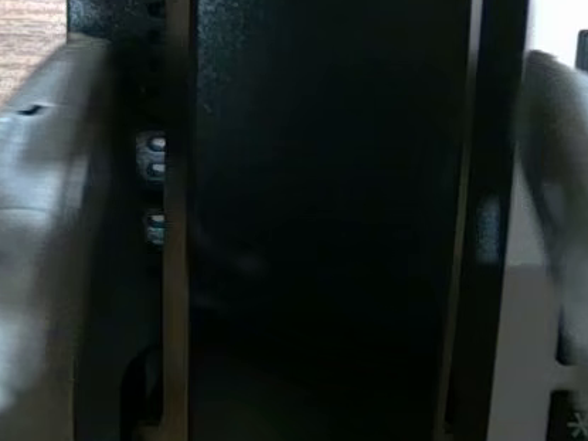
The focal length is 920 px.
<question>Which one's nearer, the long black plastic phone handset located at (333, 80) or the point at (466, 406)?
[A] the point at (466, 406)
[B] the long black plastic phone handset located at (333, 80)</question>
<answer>[B] the long black plastic phone handset located at (333, 80)</answer>
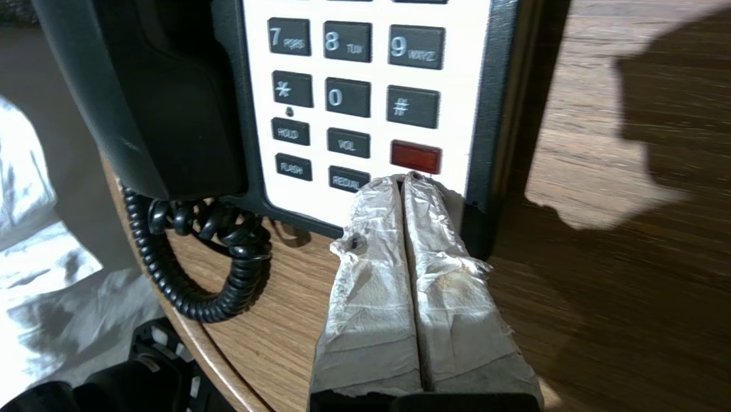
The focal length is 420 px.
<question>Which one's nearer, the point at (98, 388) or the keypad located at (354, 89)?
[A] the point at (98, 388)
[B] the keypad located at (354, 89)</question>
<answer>[B] the keypad located at (354, 89)</answer>
